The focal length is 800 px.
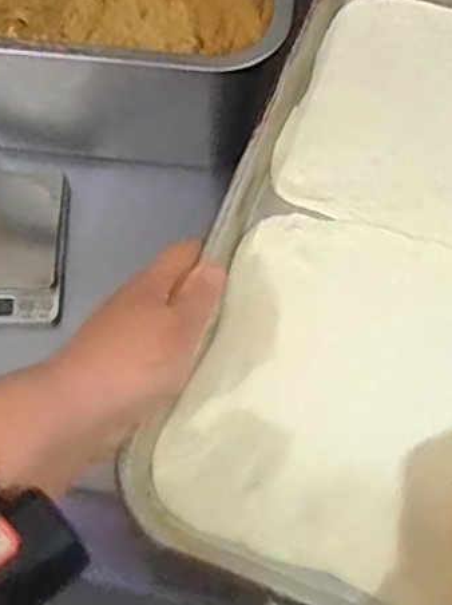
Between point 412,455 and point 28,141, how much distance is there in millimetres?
394

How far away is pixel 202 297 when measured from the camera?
0.407 metres

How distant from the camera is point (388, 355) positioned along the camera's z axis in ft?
1.437

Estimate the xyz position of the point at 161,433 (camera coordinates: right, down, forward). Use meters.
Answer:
(-0.033, 0.066, 0.416)

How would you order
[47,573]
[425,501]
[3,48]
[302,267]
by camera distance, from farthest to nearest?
[3,48] → [302,267] → [425,501] → [47,573]

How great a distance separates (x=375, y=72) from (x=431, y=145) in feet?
0.209

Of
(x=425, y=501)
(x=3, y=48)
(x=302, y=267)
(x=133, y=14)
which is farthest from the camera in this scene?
(x=133, y=14)

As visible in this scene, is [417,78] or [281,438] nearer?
[281,438]

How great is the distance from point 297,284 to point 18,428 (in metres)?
0.180

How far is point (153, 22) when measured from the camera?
615mm

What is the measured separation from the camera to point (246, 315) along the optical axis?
44.0cm

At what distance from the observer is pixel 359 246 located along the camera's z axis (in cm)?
46.0

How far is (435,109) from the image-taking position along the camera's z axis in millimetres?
504

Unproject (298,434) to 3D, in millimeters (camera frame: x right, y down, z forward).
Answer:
(37, 66, 418)

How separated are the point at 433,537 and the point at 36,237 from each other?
43.6 cm

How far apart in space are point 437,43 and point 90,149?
279 millimetres

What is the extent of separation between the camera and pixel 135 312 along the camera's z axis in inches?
14.79

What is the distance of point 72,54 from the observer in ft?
1.633

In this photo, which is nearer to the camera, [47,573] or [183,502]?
[47,573]

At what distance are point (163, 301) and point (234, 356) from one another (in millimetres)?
62

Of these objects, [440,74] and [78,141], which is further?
[78,141]

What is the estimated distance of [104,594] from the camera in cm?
122.9

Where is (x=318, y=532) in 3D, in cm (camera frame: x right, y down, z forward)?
(4.4, 11.0, 40.0)
